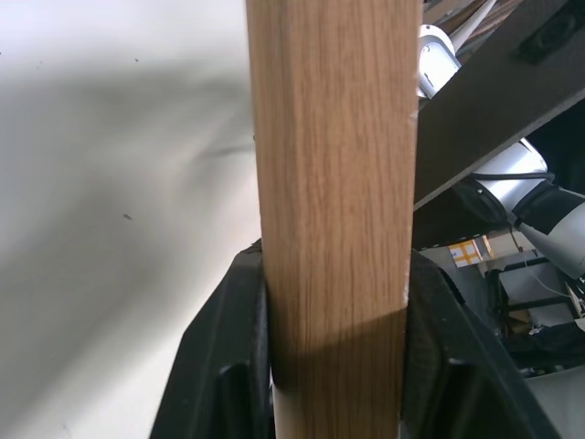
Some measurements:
What's the camera's distance to the surface at x=483, y=190? -> 27.2cm or so.
What's the camera's distance to the surface at x=179, y=208? -> 26.3cm or so.
What's the camera's distance to the surface at x=410, y=110? -> 6.8cm or so.
What's the camera's distance to the surface at x=249, y=321? -> 6.6cm or so.
What's the camera's distance to the surface at x=66, y=353? -> 18.2cm or so.
What's the camera's distance to the surface at x=128, y=253? -> 22.3cm or so.
